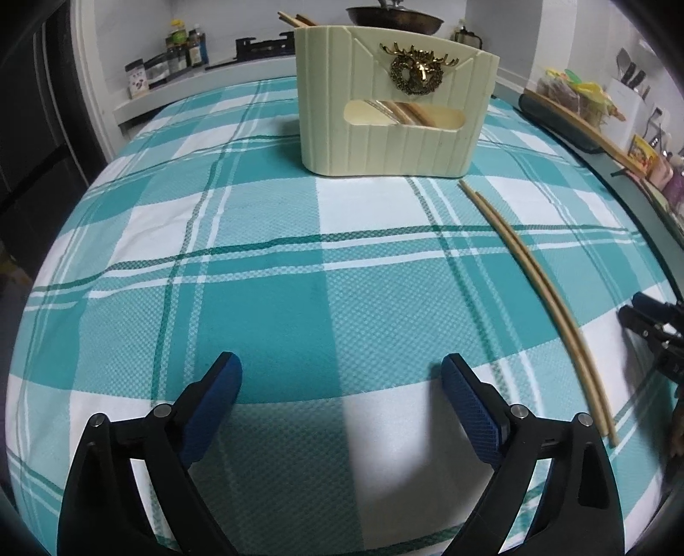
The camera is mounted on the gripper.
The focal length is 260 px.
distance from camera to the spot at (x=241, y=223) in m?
0.173 m
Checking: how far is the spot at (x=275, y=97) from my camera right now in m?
0.367 m
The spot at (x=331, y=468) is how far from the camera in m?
0.091 m
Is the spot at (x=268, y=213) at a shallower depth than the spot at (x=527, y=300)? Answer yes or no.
No
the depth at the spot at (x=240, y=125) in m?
0.288 m
